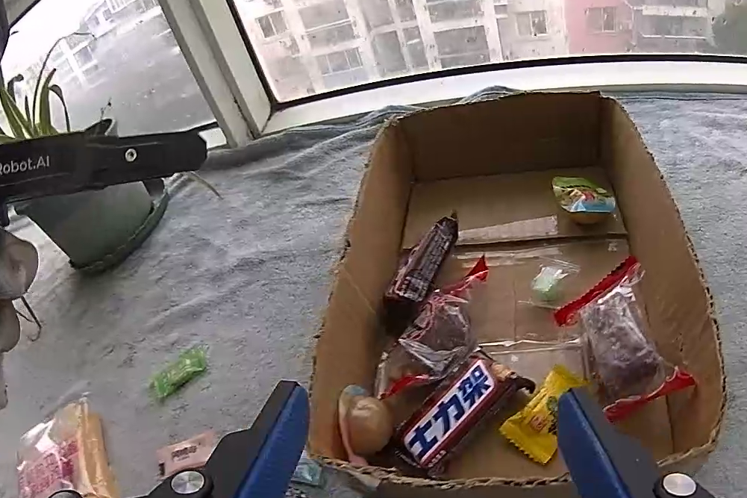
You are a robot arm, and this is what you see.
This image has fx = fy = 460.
Input: What's the grasp width for the round sweet?
[A] 1.4 centimeters
[B] 4.5 centimeters
[C] 2.6 centimeters
Output: C
Input: The brown chocolate bar is how far from the camera?
[A] 56.4 centimeters
[B] 93.3 centimeters
[C] 34.1 centimeters
[D] 20.6 centimeters
Output: D
Input: Please compute the straight-line distance between the small jelly cup seen at (581,196) and the brown chocolate bar seen at (460,411).
[A] 9.7 centimeters
[B] 15.7 centimeters
Output: B
Input: What's the distance to the small jelly cup from the camera position?
[A] 8.4 centimeters
[B] 27.8 centimeters
[C] 4.6 centimeters
[D] 15.3 centimeters
Output: B
Input: Tell me the distance from the camera to the yellow candy.
[A] 41.9 centimeters
[B] 20.4 centimeters
[C] 176.4 centimeters
[D] 86.0 centimeters
Output: B
